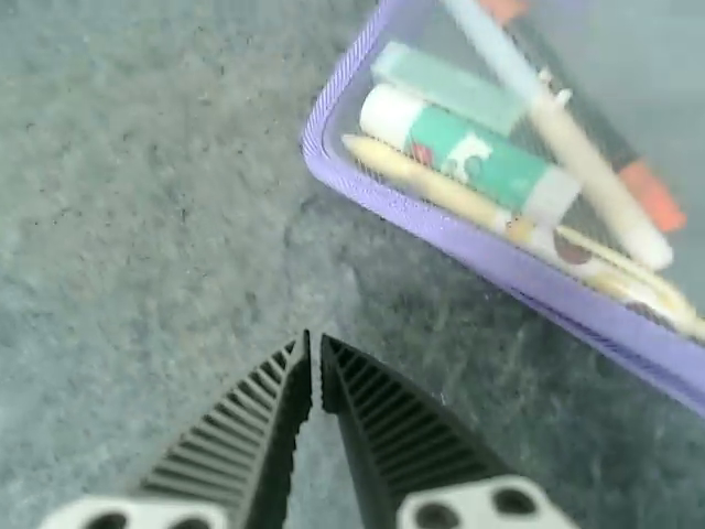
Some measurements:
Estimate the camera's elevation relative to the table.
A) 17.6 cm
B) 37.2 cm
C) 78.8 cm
A) 17.6 cm
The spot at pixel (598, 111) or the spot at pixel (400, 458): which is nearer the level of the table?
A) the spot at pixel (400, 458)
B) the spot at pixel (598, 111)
B) the spot at pixel (598, 111)
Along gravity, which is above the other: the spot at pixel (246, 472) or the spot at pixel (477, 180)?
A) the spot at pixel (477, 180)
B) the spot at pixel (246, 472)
B) the spot at pixel (246, 472)
